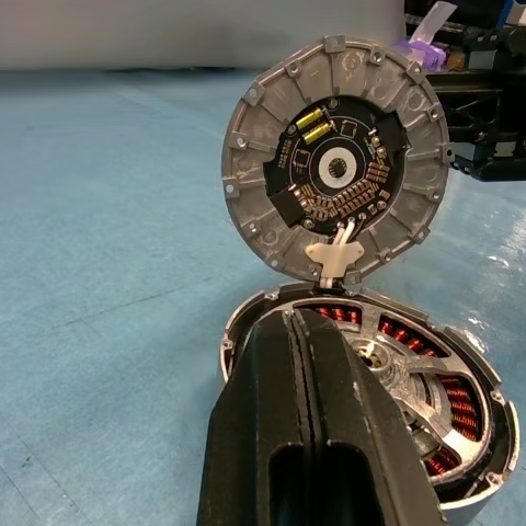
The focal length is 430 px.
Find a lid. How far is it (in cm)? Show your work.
Location: (339, 148)
Endpoints: (235, 224), (437, 100)
Span in pixels = √((437 - 235)² + (224 - 100)²) = 237 px
True span ≈ 8.9 cm
Depth = focal length × true span / span in pixels = 430 × 8.9 / 237 = 16.1 cm
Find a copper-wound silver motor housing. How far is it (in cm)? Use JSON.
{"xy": [460, 419], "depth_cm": 13.4}
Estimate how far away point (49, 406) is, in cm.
14.5
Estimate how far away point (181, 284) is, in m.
0.212
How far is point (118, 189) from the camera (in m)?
0.289
